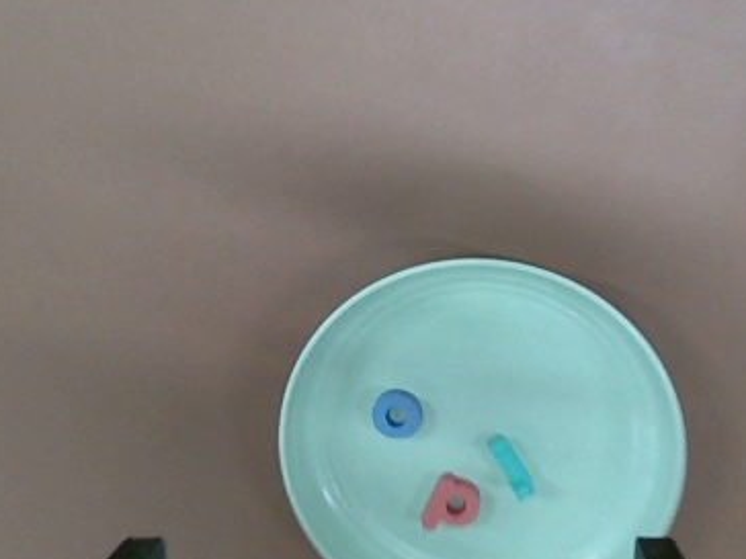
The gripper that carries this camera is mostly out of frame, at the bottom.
the green plate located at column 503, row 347 less than 100 millimeters from the end effector fingertips
(Y/N) N
